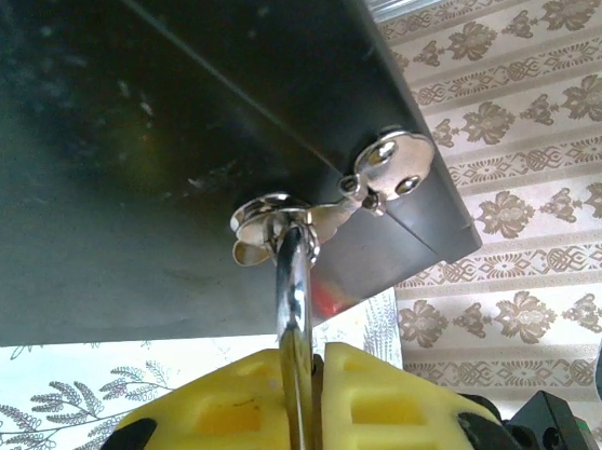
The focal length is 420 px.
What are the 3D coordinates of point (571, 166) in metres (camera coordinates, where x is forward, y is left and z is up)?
(0.565, -0.366, 0.079)

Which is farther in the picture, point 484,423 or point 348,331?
point 348,331

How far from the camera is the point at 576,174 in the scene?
56.1cm

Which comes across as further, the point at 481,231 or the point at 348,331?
the point at 481,231

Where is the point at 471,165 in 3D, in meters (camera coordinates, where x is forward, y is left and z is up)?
(0.624, -0.254, 0.089)

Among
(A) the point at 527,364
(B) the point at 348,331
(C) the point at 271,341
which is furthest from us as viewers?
(A) the point at 527,364

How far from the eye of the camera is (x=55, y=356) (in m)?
0.151

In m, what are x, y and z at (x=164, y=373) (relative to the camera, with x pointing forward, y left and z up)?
(0.196, 0.063, -0.069)

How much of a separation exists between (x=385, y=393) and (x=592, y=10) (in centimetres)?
72.8

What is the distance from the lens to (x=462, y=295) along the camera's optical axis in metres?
0.601

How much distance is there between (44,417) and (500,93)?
0.668 meters

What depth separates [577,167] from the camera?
561mm

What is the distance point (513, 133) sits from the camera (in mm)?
604

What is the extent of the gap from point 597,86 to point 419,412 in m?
0.667

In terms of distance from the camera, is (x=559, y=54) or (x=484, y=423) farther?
(x=559, y=54)

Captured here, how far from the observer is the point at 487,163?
24.18 inches

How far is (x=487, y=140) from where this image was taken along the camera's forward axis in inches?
24.38

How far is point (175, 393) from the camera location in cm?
7.2

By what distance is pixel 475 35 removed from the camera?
0.653 m

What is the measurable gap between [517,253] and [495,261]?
1.19 inches

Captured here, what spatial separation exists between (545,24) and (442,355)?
1.663 ft

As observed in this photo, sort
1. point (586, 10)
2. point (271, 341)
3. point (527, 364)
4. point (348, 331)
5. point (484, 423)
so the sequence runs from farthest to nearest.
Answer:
point (586, 10) → point (527, 364) → point (348, 331) → point (271, 341) → point (484, 423)

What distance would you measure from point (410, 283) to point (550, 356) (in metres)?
0.200
